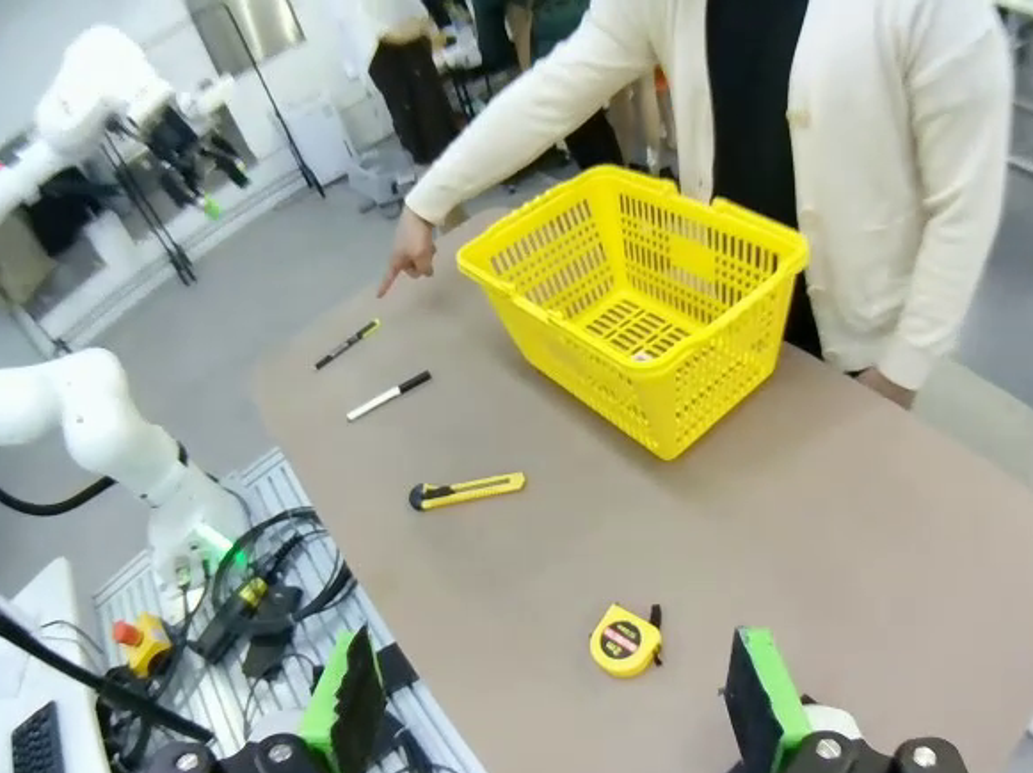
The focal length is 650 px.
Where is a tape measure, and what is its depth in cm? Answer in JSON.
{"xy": [626, 640], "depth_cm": 57.3}
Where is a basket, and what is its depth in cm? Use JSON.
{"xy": [642, 294], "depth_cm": 89.7}
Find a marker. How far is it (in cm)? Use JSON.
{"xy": [416, 381], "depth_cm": 91.8}
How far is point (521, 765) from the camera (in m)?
0.542
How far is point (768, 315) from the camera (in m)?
0.629
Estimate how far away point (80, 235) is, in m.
3.218
